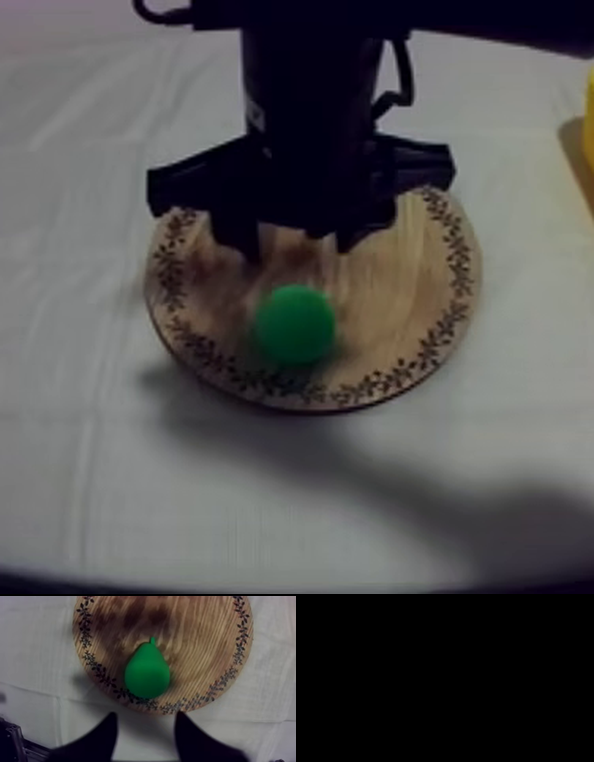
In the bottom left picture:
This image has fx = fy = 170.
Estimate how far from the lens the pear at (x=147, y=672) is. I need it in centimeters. 22.2 cm
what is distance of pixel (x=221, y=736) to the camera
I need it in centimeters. 30.2 cm
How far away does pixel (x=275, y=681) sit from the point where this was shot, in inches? 11.2 in
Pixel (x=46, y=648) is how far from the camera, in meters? 0.266 m
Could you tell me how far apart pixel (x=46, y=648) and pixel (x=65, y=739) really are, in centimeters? 18.3 cm
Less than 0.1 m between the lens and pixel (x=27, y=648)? no
